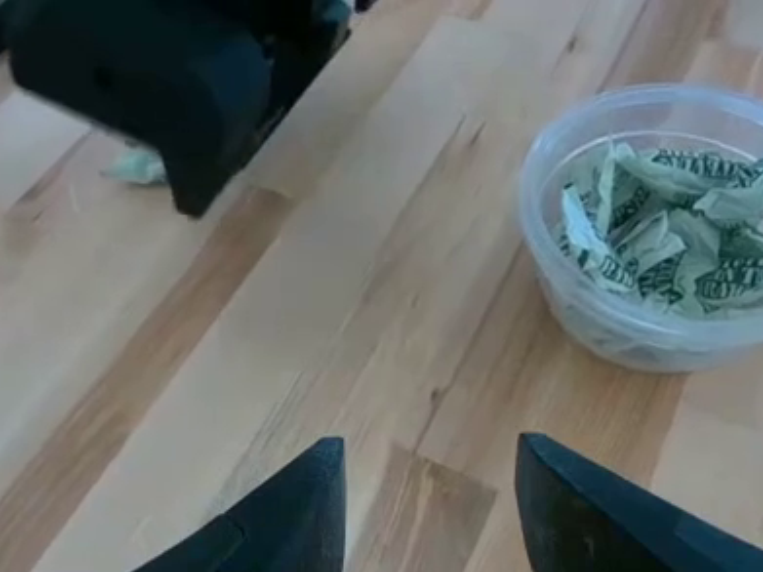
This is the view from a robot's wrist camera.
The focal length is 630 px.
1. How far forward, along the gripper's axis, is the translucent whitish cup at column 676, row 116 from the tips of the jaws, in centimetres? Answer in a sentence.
The forward distance from the fingertips along the approach axis to the translucent whitish cup at column 676, row 116 is 14.8 centimetres.
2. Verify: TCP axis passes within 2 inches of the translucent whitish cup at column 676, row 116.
No
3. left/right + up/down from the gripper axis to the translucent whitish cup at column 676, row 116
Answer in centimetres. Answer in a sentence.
Move the gripper 9.7 centimetres to the right and 5.9 centimetres up.
